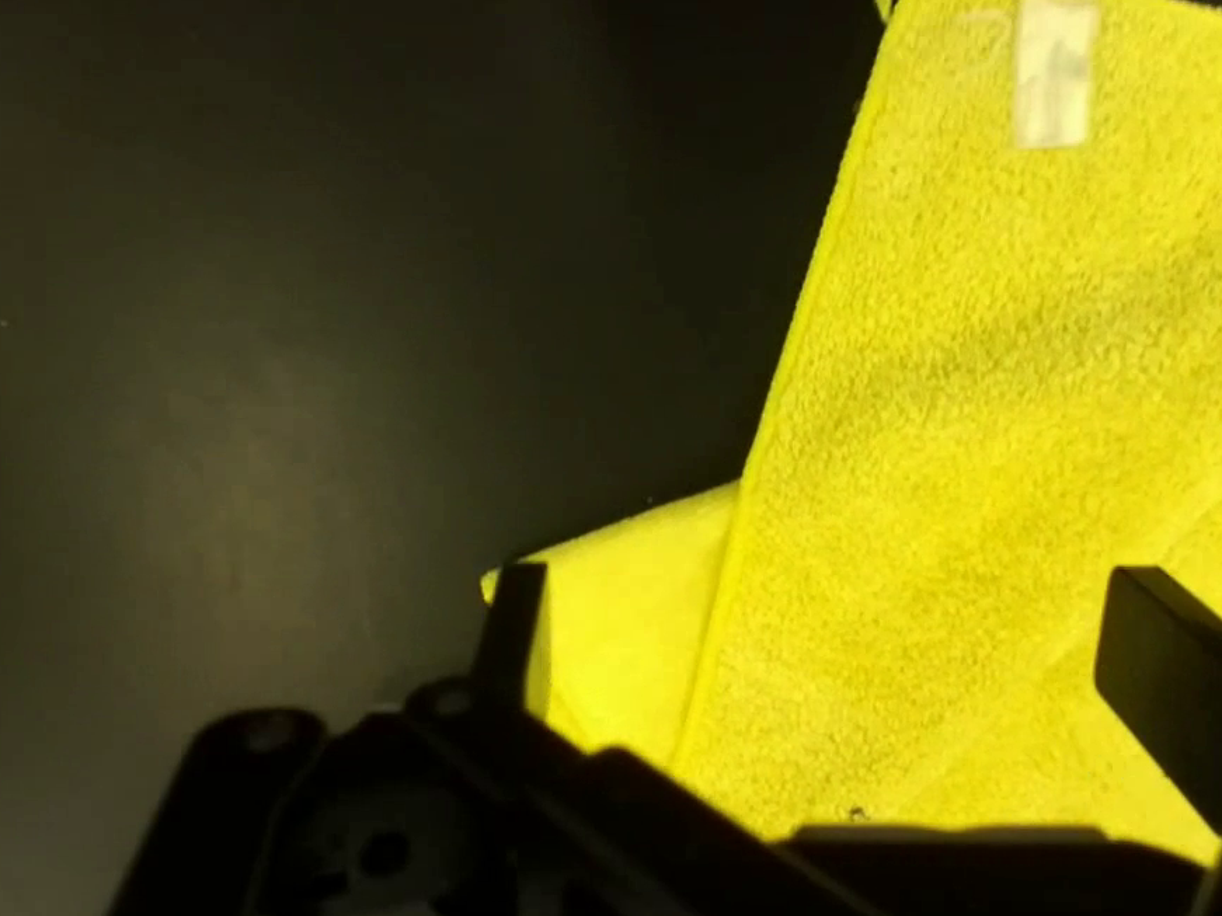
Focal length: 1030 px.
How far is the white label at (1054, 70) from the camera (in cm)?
25.4
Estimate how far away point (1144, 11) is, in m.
0.262
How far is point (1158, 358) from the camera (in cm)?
27.3
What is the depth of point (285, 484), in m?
0.344
